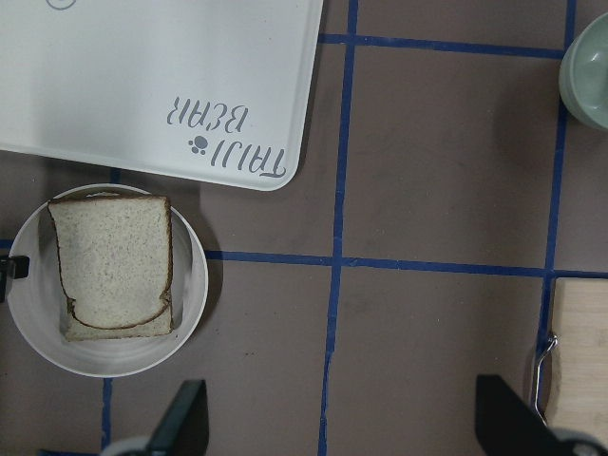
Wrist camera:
- What distance lies between the bread at pixel <112, 237> and the tips of the gripper (cm)? No need to be exact. Format: JSON
- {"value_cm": 34}
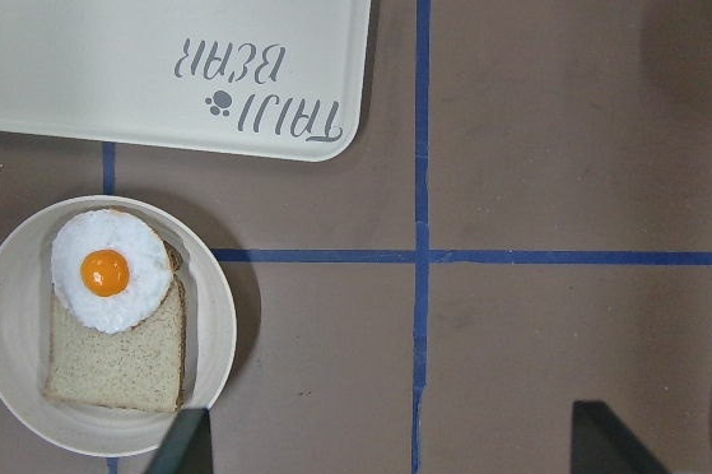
- What distance lies between the bread and the tips of the gripper (cm)? No need to be exact. Format: JSON
- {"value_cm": 35}
